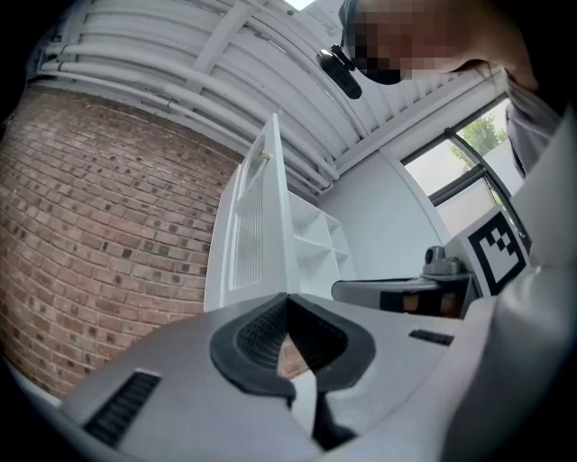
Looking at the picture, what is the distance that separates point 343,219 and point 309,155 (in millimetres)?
856

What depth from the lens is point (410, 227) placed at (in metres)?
1.02

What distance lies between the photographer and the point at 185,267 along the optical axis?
540mm

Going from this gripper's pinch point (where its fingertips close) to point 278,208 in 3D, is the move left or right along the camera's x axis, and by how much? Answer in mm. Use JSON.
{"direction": "left", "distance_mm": 22}

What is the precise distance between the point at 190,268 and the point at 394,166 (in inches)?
79.66

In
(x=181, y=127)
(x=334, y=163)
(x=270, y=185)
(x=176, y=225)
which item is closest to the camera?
(x=270, y=185)

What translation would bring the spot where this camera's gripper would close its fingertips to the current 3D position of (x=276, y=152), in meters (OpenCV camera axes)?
(-0.033, -0.219, 0.158)

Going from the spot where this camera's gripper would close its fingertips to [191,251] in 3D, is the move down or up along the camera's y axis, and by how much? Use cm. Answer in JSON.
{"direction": "down", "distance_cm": 5.6}

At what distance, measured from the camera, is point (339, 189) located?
1.78 meters

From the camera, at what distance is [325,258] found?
3.021 feet

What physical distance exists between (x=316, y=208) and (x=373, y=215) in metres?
0.78

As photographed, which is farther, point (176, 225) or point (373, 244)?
point (373, 244)

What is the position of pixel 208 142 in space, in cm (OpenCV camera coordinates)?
(-69.7, -77.0, 97.8)

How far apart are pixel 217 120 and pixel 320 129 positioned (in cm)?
113.6

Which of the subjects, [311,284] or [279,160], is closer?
[279,160]

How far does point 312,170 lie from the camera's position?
1.45 metres

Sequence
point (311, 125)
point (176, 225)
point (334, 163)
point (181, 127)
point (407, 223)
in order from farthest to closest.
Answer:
point (334, 163)
point (311, 125)
point (407, 223)
point (181, 127)
point (176, 225)

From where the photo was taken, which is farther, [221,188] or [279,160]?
[221,188]

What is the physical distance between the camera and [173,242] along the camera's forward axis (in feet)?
1.79

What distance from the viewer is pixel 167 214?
568mm

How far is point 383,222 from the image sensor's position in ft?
4.07

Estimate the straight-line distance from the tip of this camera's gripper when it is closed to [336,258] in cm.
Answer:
105.3

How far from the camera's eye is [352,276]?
1007 mm

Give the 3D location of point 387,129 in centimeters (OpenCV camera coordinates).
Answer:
(123.7, -124.8, 124.2)

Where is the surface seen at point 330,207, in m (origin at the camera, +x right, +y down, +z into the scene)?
(0.588, -0.297, 1.822)

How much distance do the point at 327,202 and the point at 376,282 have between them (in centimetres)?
189.9

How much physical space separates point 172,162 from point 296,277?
1.05 metres
